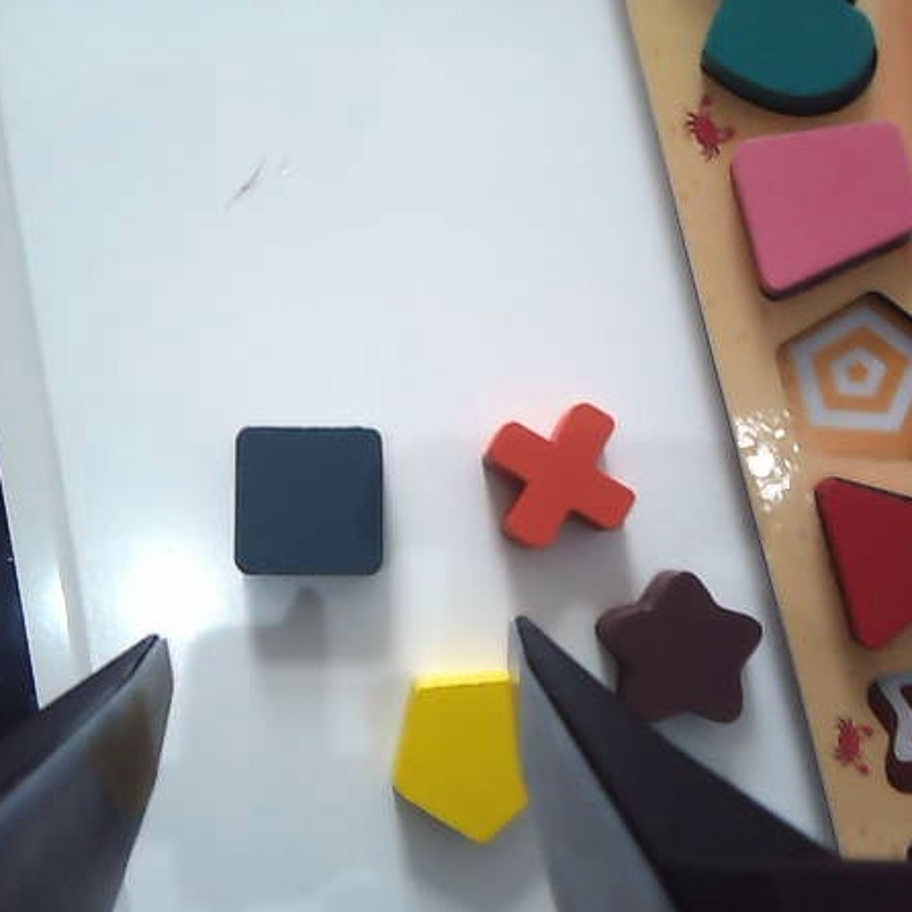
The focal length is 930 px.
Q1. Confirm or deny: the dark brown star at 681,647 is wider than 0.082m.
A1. No

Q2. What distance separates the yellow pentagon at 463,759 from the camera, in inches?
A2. Approximately 8.1in

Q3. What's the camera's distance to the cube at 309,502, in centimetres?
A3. Approximately 21.0cm

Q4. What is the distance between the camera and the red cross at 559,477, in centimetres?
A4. Approximately 21.5cm

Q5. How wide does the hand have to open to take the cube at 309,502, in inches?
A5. Approximately 1.3in

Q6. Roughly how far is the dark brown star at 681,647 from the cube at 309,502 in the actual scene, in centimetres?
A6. Approximately 9.2cm

